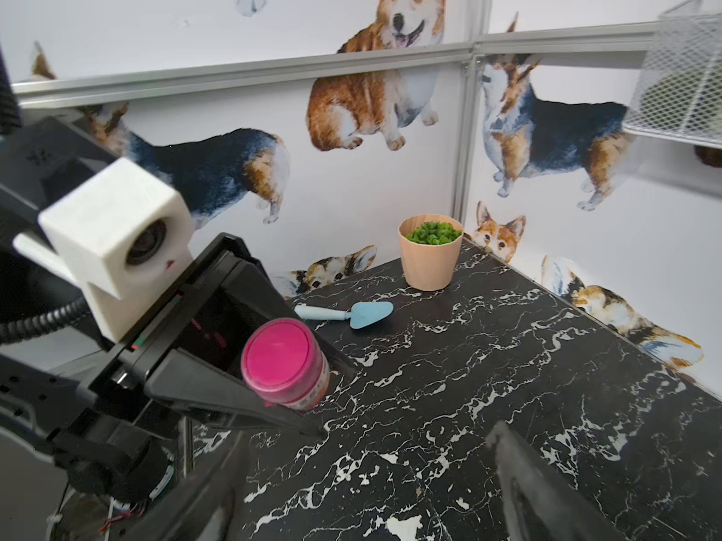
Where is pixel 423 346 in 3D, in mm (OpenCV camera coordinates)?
(115, 129, 543)

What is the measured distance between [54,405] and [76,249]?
13.93 inches

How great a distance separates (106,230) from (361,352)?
0.49 m

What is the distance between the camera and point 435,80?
65.2cm

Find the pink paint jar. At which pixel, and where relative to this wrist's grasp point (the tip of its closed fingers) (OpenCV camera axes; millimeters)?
(285, 363), offset (-34, -17, 27)

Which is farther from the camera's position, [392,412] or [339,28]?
[339,28]

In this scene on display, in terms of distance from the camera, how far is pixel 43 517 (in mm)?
388

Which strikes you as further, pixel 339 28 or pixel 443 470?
pixel 339 28

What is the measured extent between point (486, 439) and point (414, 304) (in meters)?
0.28

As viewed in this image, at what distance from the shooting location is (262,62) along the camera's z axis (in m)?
0.50

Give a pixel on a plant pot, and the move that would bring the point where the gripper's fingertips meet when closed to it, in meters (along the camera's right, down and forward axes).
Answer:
[430,262], offset (0.134, -0.067, 0.501)

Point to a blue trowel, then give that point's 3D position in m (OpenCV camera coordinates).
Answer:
(354, 315), at (-0.011, 0.084, 0.608)

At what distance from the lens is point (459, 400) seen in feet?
1.50

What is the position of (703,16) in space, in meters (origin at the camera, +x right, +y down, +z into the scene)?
(0.342, -0.236, 0.291)

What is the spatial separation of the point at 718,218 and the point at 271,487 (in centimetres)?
70.4

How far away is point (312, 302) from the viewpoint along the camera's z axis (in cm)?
66.4

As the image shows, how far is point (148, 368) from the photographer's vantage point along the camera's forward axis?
137 millimetres

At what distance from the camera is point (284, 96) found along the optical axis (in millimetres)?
549

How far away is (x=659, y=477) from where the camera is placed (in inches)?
13.82
